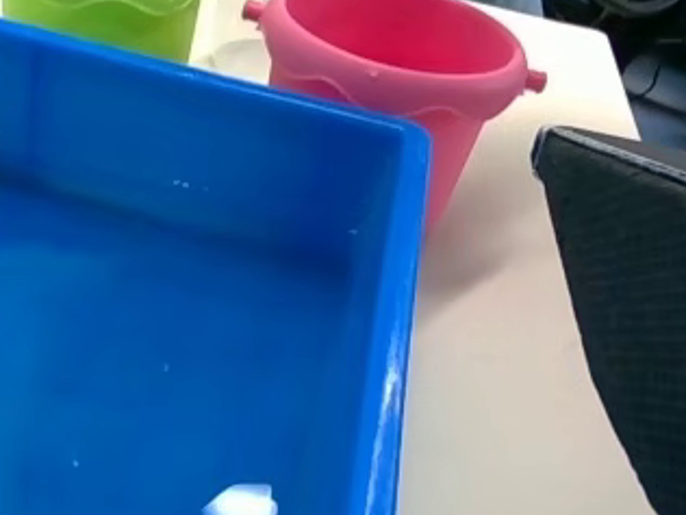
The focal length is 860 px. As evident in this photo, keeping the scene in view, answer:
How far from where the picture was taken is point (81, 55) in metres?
0.305

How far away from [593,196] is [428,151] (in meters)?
0.214

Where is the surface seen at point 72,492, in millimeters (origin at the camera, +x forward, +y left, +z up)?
(229, 74, -65)

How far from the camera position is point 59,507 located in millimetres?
224

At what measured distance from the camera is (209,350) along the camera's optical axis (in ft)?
0.948

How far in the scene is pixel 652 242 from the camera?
0.081 metres

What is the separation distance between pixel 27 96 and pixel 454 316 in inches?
7.62

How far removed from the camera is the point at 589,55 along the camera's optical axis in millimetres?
610

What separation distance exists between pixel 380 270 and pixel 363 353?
1.16 inches

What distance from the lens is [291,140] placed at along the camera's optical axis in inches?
12.36

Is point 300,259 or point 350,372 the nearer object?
point 350,372

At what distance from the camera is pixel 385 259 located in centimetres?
24.6

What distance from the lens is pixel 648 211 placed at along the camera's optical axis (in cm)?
8.2

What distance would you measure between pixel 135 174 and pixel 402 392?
0.167 metres

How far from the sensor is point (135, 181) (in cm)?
33.2

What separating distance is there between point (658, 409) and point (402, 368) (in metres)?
0.135

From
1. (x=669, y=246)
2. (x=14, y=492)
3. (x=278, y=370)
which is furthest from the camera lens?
(x=278, y=370)

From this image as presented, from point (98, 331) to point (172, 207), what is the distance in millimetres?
70

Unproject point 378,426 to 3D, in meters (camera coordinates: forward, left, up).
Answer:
(0.195, -0.007, -0.038)

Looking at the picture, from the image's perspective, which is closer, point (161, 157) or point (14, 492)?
point (14, 492)

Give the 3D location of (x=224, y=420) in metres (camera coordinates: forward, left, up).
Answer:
(0.264, 0.037, -0.050)

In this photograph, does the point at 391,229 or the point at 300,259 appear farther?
the point at 300,259

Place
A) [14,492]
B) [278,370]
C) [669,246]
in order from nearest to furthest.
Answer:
[669,246], [14,492], [278,370]
